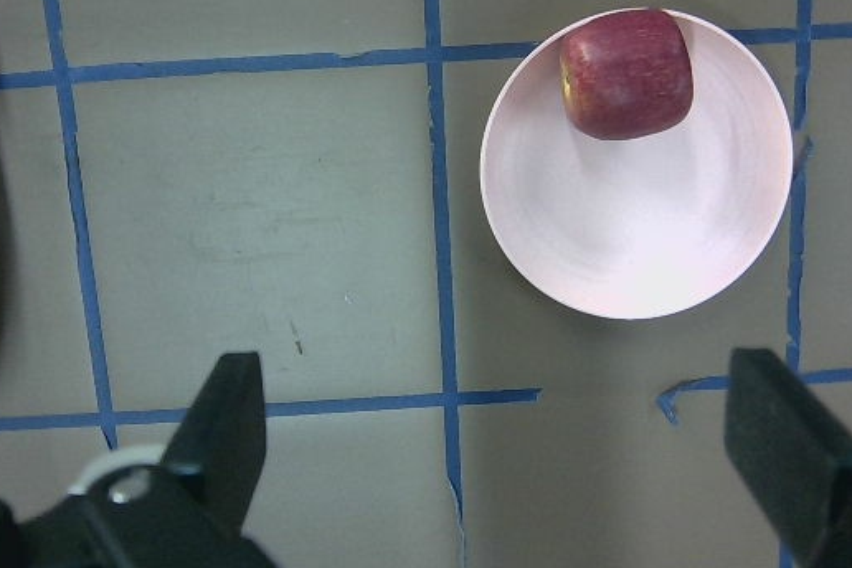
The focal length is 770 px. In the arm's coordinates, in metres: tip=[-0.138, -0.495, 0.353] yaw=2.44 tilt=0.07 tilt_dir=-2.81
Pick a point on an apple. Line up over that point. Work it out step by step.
Apple: pixel (624, 61)
Going straight down, the gripper lands at: (448, 163)
Gap right in the picture ≈ 0.096 m
Gap up in the picture ≈ 0.064 m
Picture right, in the arm's axes = (cos(yaw), sin(yaw)) = (cos(2.44), sin(2.44)) = (-0.764, 0.645)
Picture up, in the arm's axes = (-sin(yaw), cos(yaw)) = (-0.645, -0.764)
Move = gap right × picture right + gap up × picture up = 0.096 × (-0.764, 0.645) + 0.064 × (-0.645, -0.764) = (-0.115, 0.013) m
New position = tip + move = (-0.138, -0.495) + (-0.115, 0.013) = (-0.253, -0.482) m
Distance to move = √((-0.115)² + 0.013²) = 0.116 m
Lined up to begin with (within 0.02 m)? 0.116 ≥ 0.02, so no
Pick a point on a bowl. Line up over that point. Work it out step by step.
Bowl: pixel (631, 230)
Going straight down, the gripper lands at: (448, 163)
Gap right in the picture ≈ 0.122 m
Gap up in the picture ≈ -0.046 m
Picture right, in the arm's axes = (cos(yaw), sin(yaw)) = (cos(2.44), sin(2.44)) = (-0.764, 0.645)
Picture up, in the arm's axes = (-sin(yaw), cos(yaw)) = (-0.645, -0.764)
Move = gap right × picture right + gap up × picture up = 0.122 × (-0.764, 0.645) + (-0.046) × (-0.645, -0.764) = (-0.064, 0.114) m
New position = tip + move = (-0.138, -0.495) + (-0.064, 0.114) = (-0.202, -0.381) m
Distance to move = √((-0.064)² + 0.114²) = 0.131 m
Lined up to begin with (within 0.02 m)? 0.131 ≥ 0.02, so no
